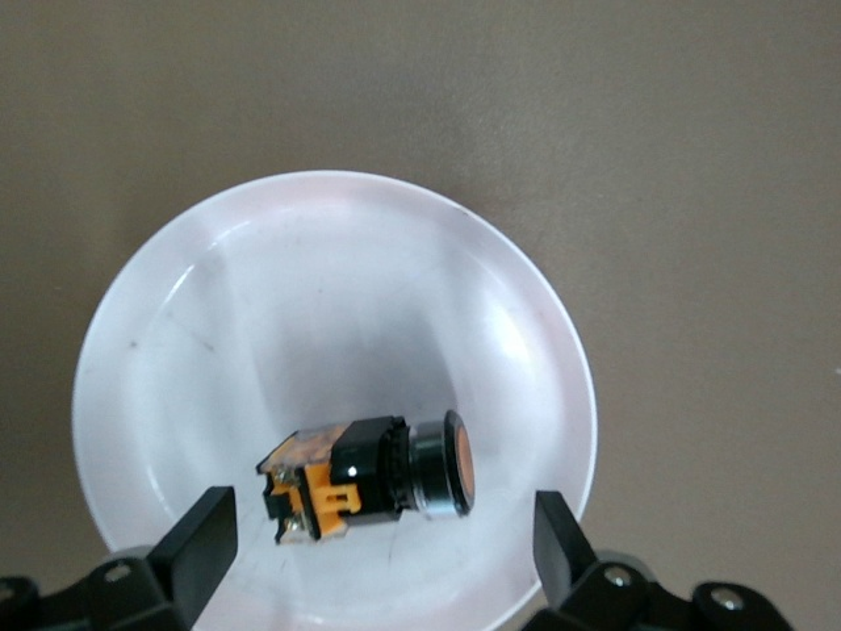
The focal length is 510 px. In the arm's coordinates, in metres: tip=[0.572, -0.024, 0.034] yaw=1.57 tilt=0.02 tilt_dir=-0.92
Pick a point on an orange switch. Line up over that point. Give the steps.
Orange switch: at (368, 473)
Going straight down, the gripper lands at: (390, 502)
Gap right in the picture ≈ -0.006 m
Gap up in the picture ≈ 0.011 m
Picture right, in the arm's axes = (cos(yaw), sin(yaw)) = (cos(1.57), sin(1.57)) = (0.001, 1.000)
Picture up, in the arm's axes = (-sin(yaw), cos(yaw)) = (-1.000, 0.001)
Move = gap right * picture right + gap up * picture up = -0.006 * (0.001, 1.000) + 0.011 * (-1.000, 0.001) = (-0.011, -0.006) m
Goal = tip + move = (0.572, -0.024) + (-0.011, -0.006) = (0.561, -0.030) m
Length of the move = sqrt((-0.011)^2 + (-0.006)^2) = 0.013 m
Lined up before moving (within 0.02 m)? 0.013 < 0.02, so yes
